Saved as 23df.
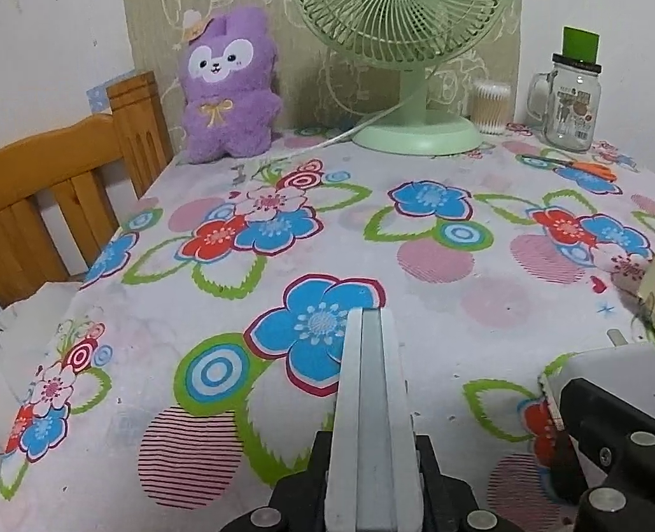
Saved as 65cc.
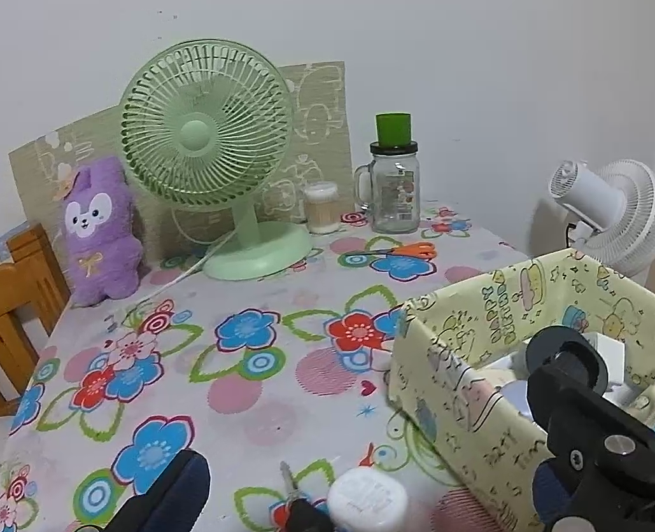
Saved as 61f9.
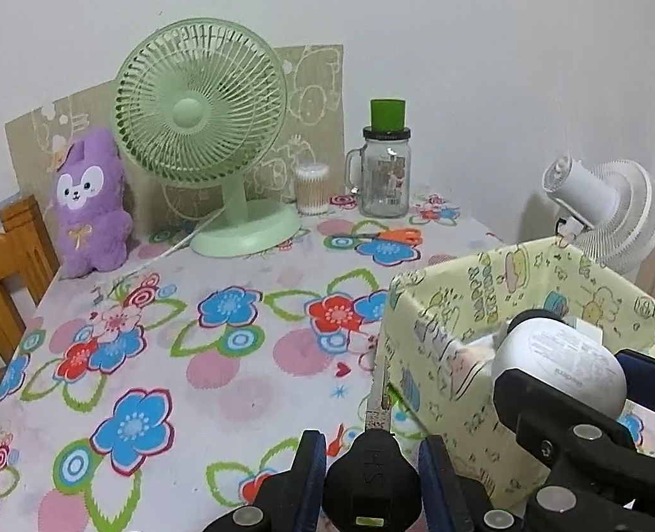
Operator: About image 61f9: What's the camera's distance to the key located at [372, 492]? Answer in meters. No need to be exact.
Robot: approximately 0.10 m
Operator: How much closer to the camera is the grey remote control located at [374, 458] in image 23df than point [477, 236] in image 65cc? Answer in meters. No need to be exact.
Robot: 0.50 m
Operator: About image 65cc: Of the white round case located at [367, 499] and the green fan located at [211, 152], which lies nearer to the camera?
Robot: the white round case
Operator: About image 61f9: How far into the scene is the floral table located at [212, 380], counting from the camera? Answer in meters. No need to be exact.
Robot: approximately 0.33 m
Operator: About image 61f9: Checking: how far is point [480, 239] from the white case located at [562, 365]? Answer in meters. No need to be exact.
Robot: approximately 0.46 m
